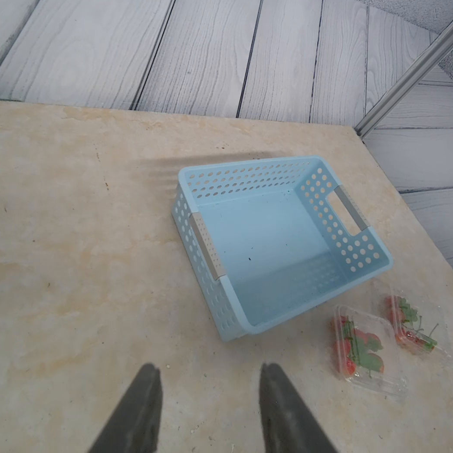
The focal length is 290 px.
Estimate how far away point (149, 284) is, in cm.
36.6
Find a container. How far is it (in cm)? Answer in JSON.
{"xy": [364, 349], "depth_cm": 39.9}
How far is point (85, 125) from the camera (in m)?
0.460
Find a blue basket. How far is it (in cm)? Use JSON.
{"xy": [275, 253], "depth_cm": 46.1}
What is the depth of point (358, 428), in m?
0.370
